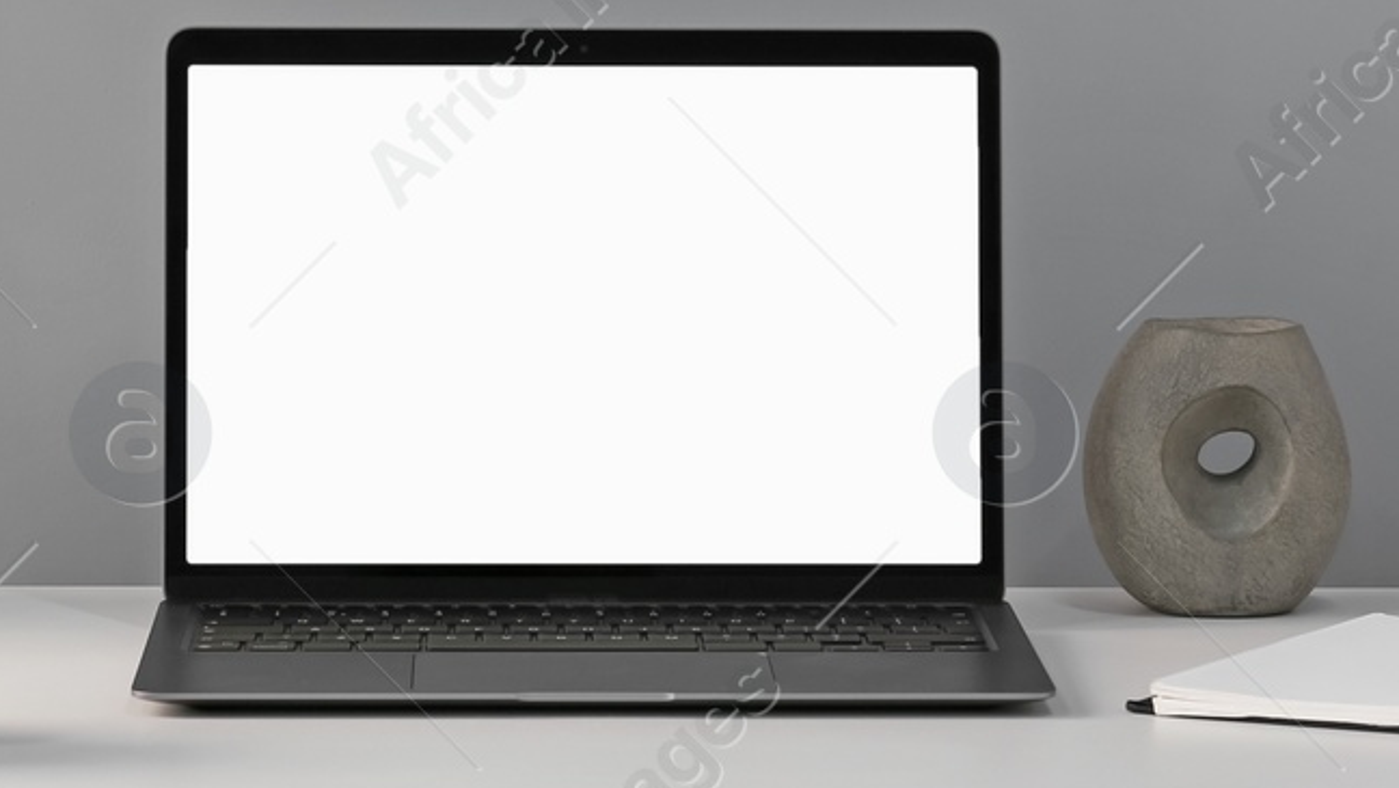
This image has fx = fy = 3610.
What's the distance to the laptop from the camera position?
In camera coordinates, the laptop has a depth of 4.4 ft.

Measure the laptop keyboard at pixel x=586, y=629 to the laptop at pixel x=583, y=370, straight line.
From the laptop keyboard at pixel x=586, y=629 to the laptop at pixel x=583, y=370 it is 0.3 ft.

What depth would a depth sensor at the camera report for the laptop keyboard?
Measured from the camera, the laptop keyboard is 4.2 ft away.

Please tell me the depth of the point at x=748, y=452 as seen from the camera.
The depth of the point at x=748, y=452 is 4.4 ft.

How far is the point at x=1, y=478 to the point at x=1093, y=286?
The real-world distance between the point at x=1, y=478 and the point at x=1093, y=286 is approximately 1.5 ft.

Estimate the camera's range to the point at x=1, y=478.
The point at x=1, y=478 is at a depth of 4.9 ft.

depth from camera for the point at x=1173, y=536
The z-distance from the camera to the point at x=1173, y=536 is 4.4 ft.

